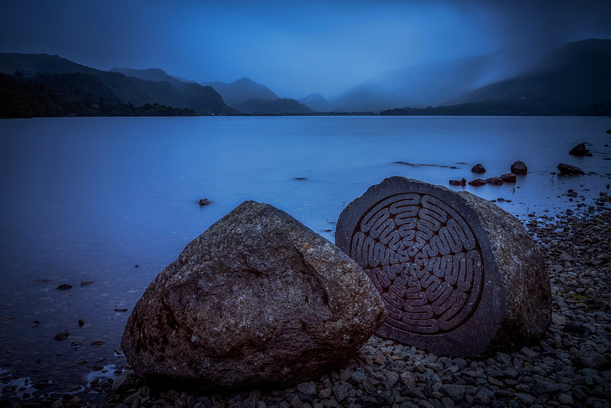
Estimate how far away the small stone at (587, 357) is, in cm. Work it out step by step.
Endpoints: (571, 357), (606, 360)
Physical size: about 37.6 cm
Size in the image = sqrt((606 - 571)^2 + (360 - 357)^2) = 35 px
Focal length: about 420 px
Depth = focal length * physical size / size in the image = 420 * 37.6 / 35 = 451.2 cm
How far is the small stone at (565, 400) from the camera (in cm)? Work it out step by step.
Endpoints: (557, 399), (572, 399)
Physical size: about 14.3 cm
Size in the image = 572 - 557 = 15 px
Depth = focal length * physical size / size in the image = 420 * 14.3 / 15 = 400.4 cm
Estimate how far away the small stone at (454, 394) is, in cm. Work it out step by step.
Endpoints: (439, 390), (466, 390)
Physical size: about 26.6 cm
Size in the image = 466 - 439 = 27 px
Depth = focal length * physical size / size in the image = 420 * 26.6 / 27 = 413.8 cm
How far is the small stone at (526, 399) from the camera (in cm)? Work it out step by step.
Endpoints: (514, 394), (533, 403)
Physical size: about 19.6 cm
Size in the image = sqrt((533 - 514)^2 + (403 - 394)^2) = 21 px
Depth = focal length * physical size / size in the image = 420 * 19.6 / 21 = 392.0 cm
